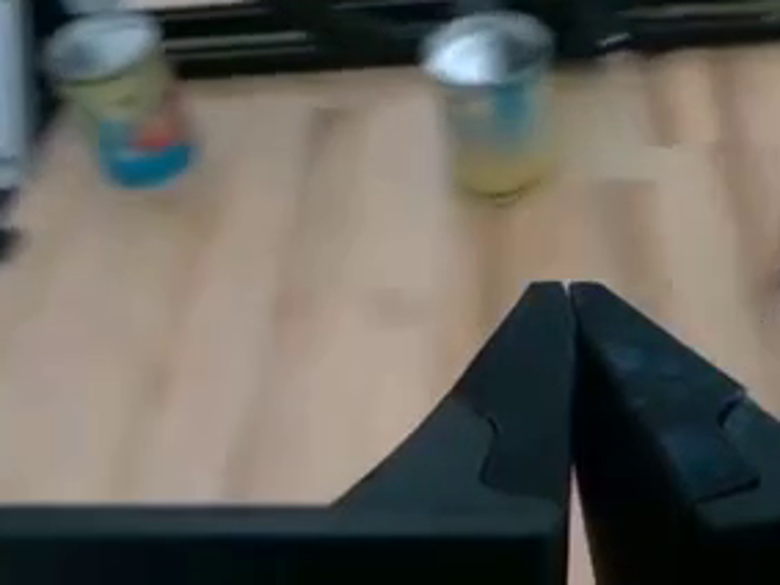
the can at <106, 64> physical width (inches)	2
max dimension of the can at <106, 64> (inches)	4
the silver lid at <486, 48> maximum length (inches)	3
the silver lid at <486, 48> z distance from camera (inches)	20
